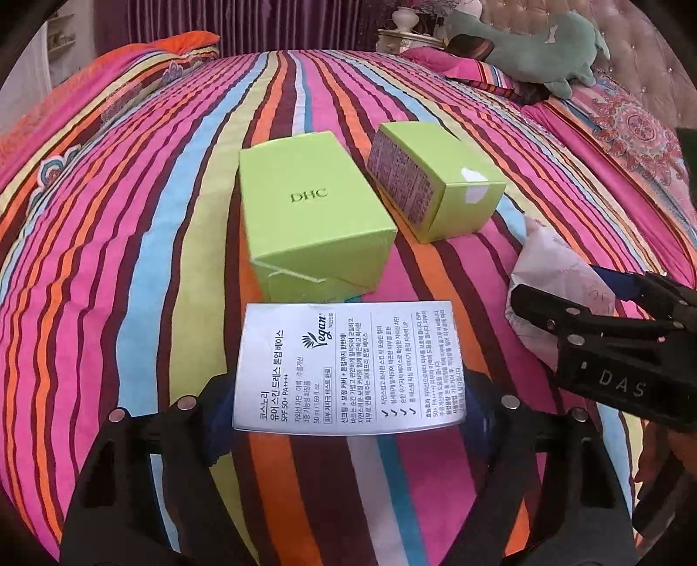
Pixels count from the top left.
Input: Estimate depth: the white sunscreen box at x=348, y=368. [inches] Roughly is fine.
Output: around 3 in
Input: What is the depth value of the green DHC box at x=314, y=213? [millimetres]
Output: around 97 mm
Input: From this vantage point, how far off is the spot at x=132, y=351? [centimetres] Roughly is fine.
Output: around 10 cm
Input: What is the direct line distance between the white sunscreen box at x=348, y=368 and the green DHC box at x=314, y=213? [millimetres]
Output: around 56 mm
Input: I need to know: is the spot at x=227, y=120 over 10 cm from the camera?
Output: yes
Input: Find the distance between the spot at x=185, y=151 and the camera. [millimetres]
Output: around 210 mm
